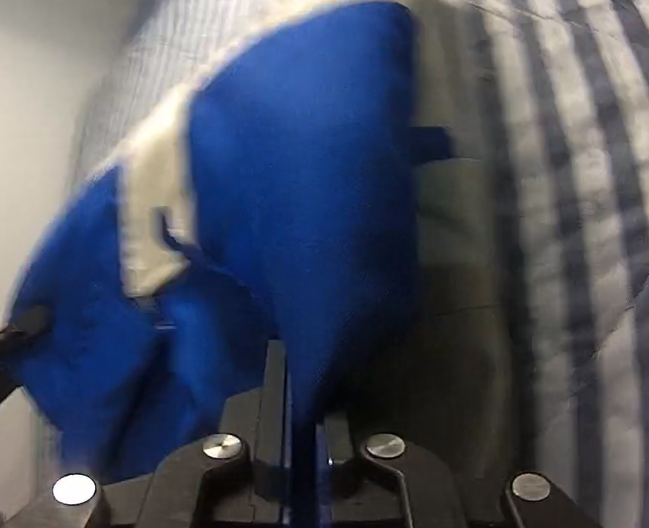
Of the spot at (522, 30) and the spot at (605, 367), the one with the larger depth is the spot at (522, 30).
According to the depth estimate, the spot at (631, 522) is 9.9 cm from the camera.
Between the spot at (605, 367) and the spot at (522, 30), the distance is 13.3 cm.
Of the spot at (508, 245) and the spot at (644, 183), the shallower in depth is the spot at (644, 183).
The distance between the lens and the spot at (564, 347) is 13.1 cm.
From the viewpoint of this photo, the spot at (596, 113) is 13.7 cm away.
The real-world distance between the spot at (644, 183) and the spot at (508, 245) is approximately 5.2 cm.
